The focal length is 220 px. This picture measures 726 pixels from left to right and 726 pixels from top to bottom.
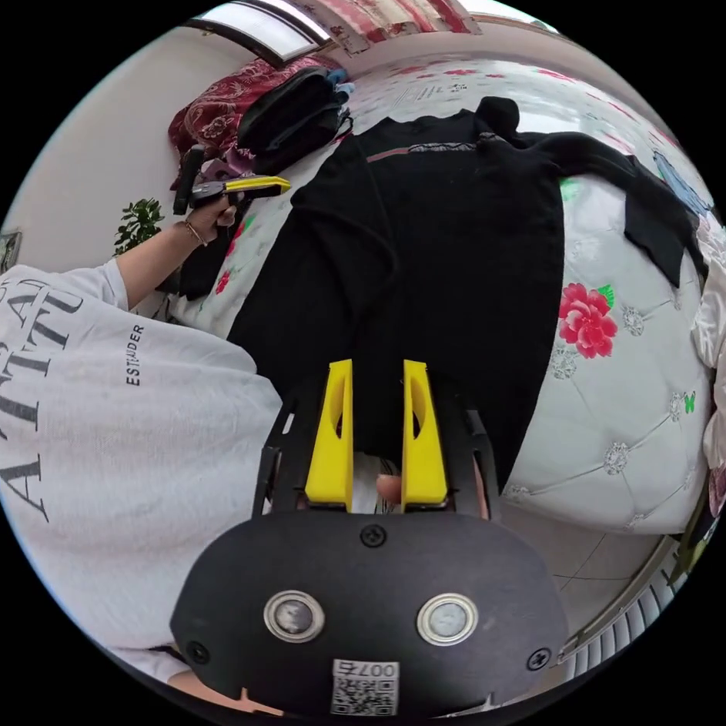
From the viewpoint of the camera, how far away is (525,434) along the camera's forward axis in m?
0.17

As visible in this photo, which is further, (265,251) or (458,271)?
(265,251)

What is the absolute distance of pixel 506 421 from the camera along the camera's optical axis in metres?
0.18

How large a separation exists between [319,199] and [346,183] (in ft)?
0.23

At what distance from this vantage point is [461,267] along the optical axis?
23.4cm

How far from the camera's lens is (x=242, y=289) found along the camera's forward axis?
1.633ft

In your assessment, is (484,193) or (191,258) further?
(191,258)

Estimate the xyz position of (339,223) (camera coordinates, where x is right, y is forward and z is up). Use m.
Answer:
(-0.044, 0.352, 0.258)

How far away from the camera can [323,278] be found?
1.117ft

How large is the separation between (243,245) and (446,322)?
0.67 meters

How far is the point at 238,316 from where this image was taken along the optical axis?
1.434 ft

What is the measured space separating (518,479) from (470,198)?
14.40 inches

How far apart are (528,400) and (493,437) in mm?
51

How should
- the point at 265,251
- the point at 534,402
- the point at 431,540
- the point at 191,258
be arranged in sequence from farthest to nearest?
the point at 191,258 > the point at 265,251 > the point at 534,402 > the point at 431,540

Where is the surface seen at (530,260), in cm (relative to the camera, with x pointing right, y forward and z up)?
(19.6, 19.2, 12.1)

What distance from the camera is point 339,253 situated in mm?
332

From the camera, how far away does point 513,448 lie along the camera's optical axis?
17.7cm

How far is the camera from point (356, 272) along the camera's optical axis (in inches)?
12.16

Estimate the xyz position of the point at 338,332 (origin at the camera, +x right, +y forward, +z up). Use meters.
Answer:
(-0.035, 0.304, 0.043)

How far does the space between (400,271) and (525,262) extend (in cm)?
16.0

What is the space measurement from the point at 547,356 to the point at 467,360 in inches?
3.44

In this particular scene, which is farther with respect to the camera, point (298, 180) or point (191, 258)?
point (191, 258)

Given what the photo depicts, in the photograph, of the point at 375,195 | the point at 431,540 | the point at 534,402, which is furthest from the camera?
the point at 375,195
